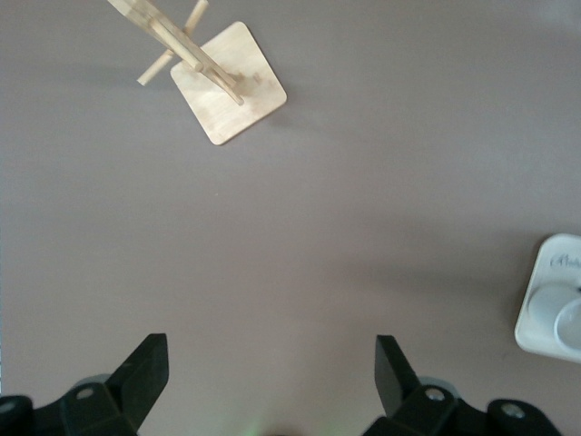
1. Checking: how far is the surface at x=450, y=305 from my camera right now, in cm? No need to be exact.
Around 66 centimetres.
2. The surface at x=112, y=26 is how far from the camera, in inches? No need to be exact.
Around 25 inches.
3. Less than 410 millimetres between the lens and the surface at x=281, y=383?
No.
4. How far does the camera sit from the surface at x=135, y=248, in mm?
Around 703 millimetres.
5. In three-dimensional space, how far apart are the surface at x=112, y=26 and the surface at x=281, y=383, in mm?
Around 761 millimetres.
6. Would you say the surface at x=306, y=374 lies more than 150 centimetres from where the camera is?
No.
